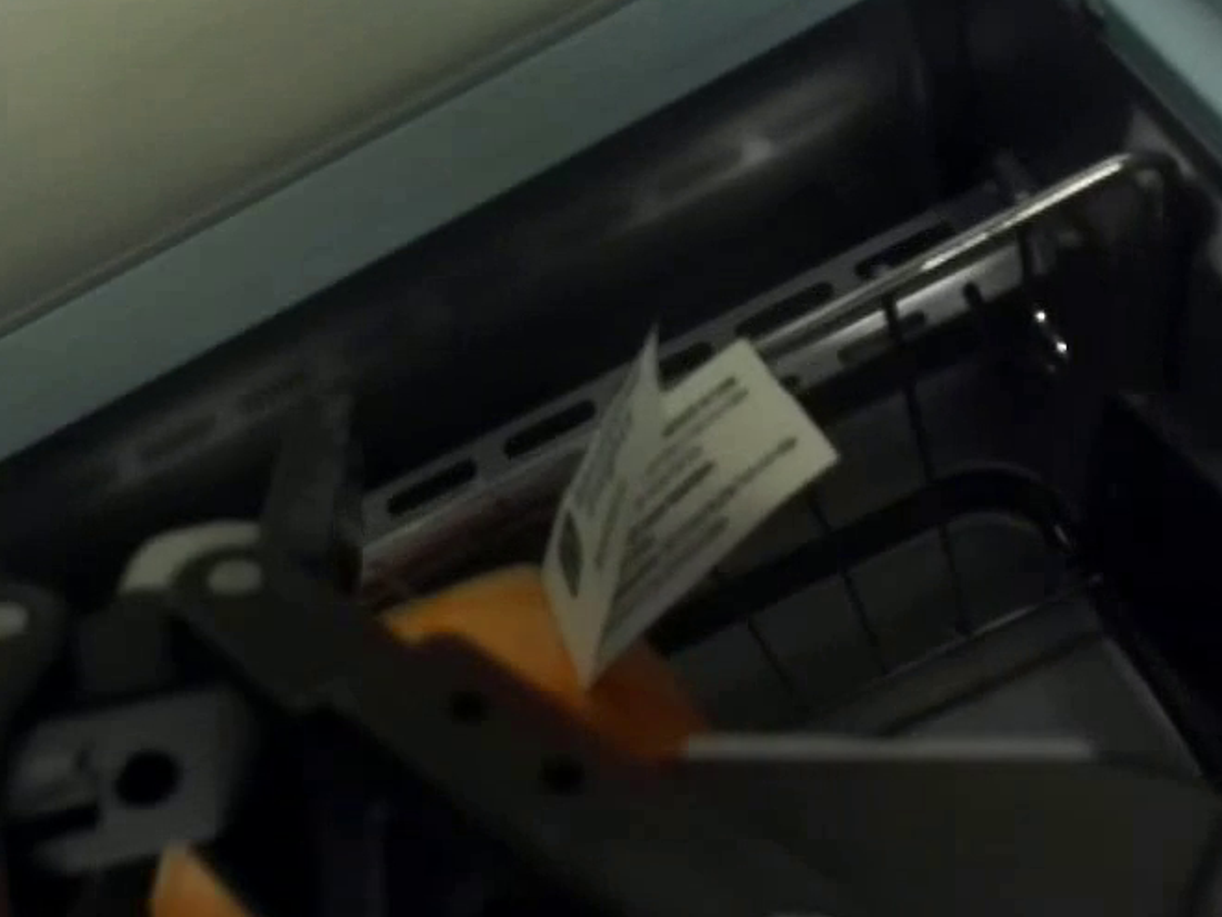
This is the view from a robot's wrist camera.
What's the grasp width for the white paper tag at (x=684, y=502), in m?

Roughly 0.023m.

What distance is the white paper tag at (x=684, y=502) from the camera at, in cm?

It's about 16.8cm away.

